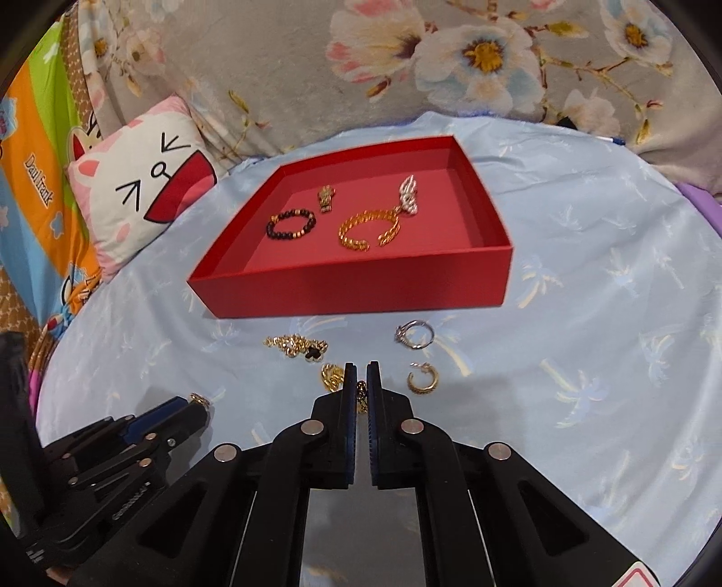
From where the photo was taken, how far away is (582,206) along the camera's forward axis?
0.729 ft

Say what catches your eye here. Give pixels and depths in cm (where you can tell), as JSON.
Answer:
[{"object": "gold cuff", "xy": [368, 230], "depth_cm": 26.4}, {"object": "gold chain bracelet", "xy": [332, 377]}, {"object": "black clover", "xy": [296, 345], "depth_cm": 19.1}, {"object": "gold hoop earring", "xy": [423, 378]}, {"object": "silver ring", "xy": [415, 335]}, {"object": "dark beaded bracelet", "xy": [290, 224]}]

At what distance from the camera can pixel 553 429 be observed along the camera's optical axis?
11.2cm

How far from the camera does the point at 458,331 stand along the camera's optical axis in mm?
170

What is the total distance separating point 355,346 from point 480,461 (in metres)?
0.126

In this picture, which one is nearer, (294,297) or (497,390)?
(497,390)

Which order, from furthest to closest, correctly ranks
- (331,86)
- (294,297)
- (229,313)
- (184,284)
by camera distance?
(331,86), (184,284), (229,313), (294,297)

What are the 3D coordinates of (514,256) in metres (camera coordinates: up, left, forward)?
(0.038, -0.122, 0.201)

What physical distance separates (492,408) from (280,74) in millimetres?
584

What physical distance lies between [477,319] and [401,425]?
0.120 metres

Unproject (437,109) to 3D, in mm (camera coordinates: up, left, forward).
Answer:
(347, -132, 399)

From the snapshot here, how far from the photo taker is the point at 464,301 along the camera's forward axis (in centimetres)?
17.4

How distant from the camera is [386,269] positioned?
0.163 meters

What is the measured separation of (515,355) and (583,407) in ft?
0.183

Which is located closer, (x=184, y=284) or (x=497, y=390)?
(x=497, y=390)

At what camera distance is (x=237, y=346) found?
20.4 centimetres

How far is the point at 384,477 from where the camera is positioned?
6.1 cm

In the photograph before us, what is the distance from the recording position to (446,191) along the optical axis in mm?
287
